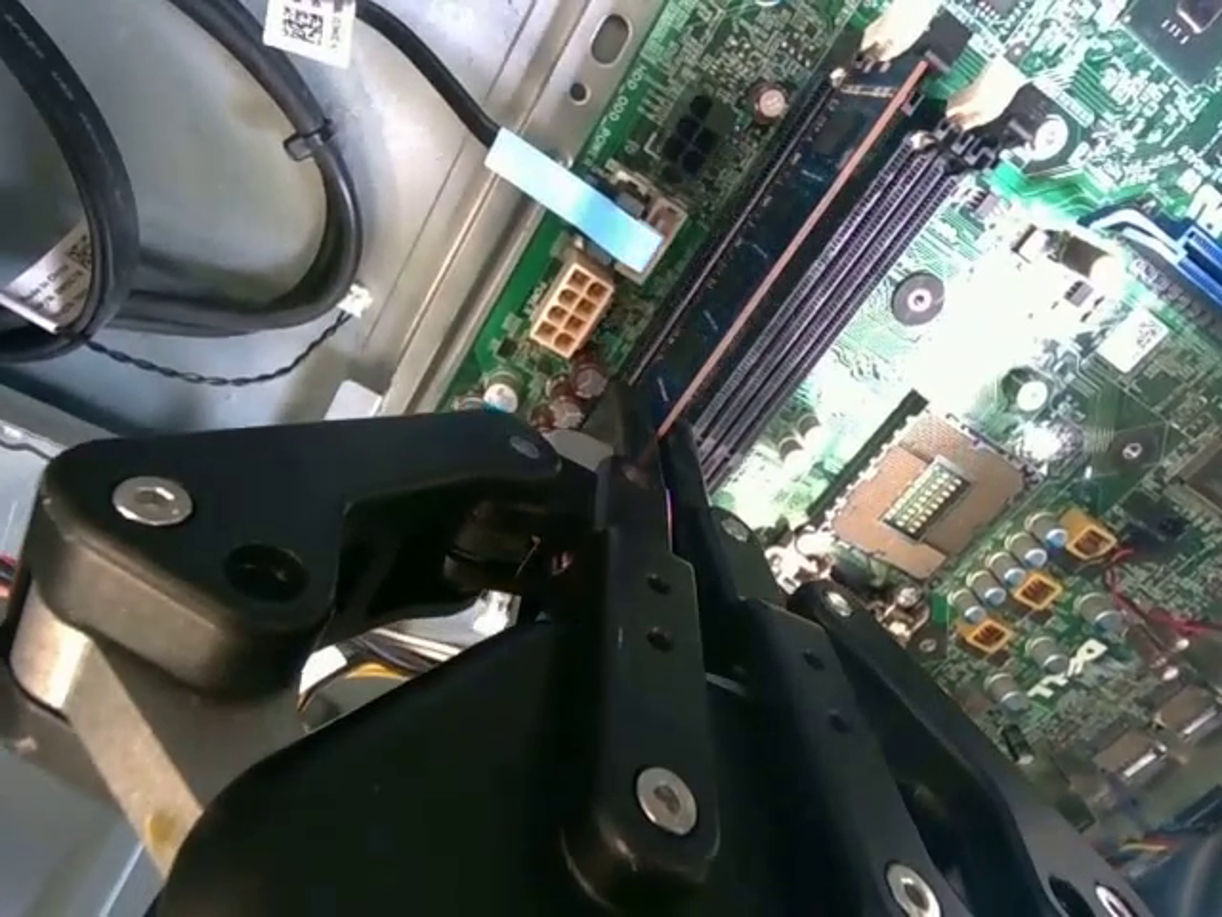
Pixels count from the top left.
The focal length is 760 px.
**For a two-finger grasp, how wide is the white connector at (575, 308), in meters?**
0.012

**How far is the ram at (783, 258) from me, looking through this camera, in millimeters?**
138

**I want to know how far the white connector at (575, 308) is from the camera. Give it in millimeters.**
153

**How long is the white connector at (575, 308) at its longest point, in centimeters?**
2.0

